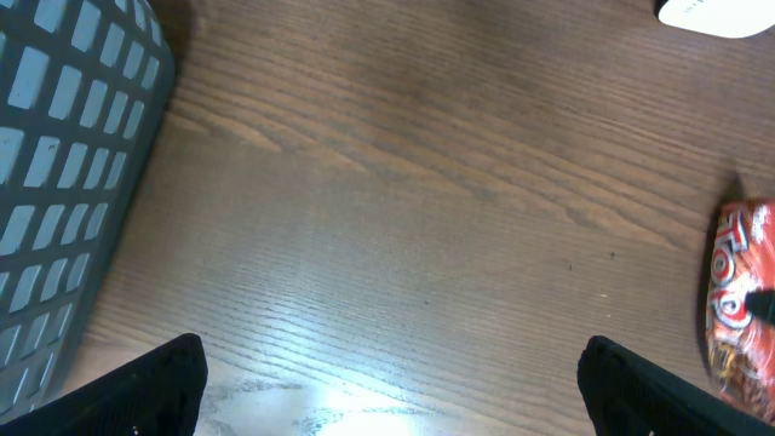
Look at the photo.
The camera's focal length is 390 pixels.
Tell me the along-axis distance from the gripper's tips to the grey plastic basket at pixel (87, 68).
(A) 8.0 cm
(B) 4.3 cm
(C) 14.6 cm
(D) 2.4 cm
(C)
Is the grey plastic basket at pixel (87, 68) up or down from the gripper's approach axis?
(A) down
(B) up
(B)
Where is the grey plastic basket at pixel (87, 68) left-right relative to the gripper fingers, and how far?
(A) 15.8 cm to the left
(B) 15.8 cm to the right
(A)
